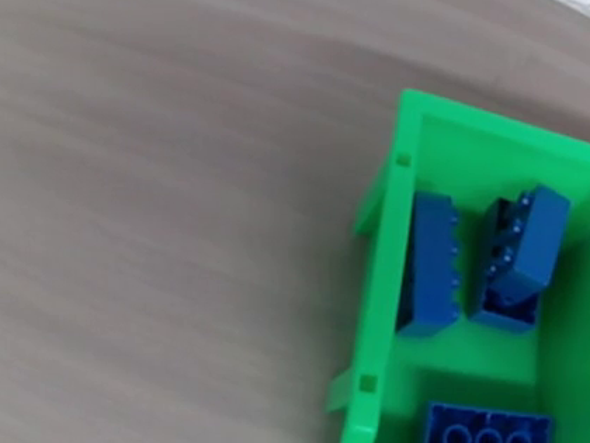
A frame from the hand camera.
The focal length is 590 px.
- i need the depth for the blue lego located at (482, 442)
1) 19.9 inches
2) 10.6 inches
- 2
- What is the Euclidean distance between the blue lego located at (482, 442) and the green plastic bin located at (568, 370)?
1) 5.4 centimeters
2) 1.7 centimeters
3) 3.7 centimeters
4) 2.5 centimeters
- 1
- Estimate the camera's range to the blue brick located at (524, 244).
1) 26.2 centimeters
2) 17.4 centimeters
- 1
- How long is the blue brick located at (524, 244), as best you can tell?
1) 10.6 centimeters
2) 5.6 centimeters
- 2
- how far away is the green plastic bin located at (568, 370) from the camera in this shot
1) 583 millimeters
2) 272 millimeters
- 2
